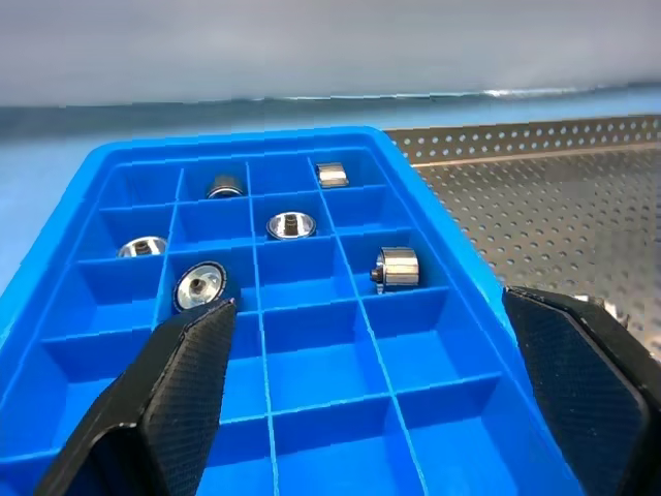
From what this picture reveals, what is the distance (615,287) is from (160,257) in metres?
0.35

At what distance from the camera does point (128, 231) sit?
0.29 m

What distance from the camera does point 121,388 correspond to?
65mm

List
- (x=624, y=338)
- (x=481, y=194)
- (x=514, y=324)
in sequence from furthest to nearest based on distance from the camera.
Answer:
(x=481, y=194)
(x=514, y=324)
(x=624, y=338)

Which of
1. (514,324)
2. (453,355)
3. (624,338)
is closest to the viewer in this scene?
(624,338)

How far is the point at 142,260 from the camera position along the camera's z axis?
0.25 metres

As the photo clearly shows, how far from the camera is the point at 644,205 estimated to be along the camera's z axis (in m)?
0.43

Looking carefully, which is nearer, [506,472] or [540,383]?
[540,383]

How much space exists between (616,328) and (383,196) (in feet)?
0.89

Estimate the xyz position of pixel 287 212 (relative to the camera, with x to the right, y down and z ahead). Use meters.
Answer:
(-0.036, -0.030, 0.319)

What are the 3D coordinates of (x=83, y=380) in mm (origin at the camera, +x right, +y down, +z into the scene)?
(-132, 68, 215)

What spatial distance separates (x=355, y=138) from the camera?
0.37 m

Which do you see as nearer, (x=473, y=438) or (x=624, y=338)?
(x=624, y=338)

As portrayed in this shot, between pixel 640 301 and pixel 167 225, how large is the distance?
367 mm

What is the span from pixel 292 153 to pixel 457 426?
0.806 ft

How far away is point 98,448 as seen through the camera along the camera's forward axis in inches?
2.26

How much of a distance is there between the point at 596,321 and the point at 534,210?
385mm

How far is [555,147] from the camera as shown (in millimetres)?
521

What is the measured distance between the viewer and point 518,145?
0.51m

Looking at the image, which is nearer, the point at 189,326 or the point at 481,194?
the point at 189,326

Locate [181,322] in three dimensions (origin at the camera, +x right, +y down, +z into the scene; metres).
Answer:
(-0.030, 0.014, 0.080)

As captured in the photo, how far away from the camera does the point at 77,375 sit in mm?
212

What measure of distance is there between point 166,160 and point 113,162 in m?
0.04
